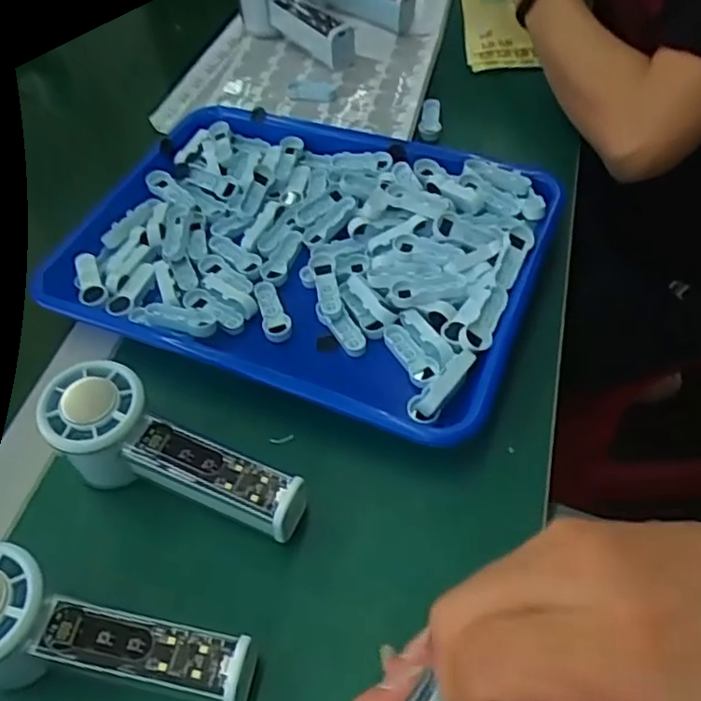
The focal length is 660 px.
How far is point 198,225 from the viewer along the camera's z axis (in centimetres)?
49.8

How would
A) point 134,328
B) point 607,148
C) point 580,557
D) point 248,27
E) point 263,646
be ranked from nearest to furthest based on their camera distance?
point 580,557 → point 263,646 → point 134,328 → point 607,148 → point 248,27

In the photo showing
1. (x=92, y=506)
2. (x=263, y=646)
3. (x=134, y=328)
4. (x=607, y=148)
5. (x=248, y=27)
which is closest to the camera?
(x=263, y=646)

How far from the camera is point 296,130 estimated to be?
20.82 inches

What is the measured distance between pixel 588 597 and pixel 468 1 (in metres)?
0.62

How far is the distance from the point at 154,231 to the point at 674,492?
92.4 centimetres

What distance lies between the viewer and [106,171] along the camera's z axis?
0.90m

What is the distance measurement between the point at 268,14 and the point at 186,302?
0.31m

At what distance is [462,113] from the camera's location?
23.76 inches

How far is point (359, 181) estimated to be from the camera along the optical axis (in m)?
0.50

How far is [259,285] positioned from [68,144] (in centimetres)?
55.0

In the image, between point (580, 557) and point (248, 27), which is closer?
point (580, 557)

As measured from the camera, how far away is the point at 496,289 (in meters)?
0.43

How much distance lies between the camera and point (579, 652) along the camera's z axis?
151 millimetres

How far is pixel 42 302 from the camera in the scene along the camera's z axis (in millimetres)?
439

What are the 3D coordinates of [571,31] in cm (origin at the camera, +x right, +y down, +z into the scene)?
(16.1, -23.3, 47.8)

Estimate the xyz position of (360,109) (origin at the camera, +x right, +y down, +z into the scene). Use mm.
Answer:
(9, -209, 569)

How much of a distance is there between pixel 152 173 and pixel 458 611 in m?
0.43

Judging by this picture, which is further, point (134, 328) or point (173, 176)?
point (173, 176)

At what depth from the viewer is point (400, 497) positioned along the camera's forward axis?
38.3cm

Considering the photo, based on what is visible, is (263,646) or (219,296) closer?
(263,646)

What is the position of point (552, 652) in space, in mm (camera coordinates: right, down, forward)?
(47, 70, 152)

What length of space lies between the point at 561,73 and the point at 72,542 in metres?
0.47
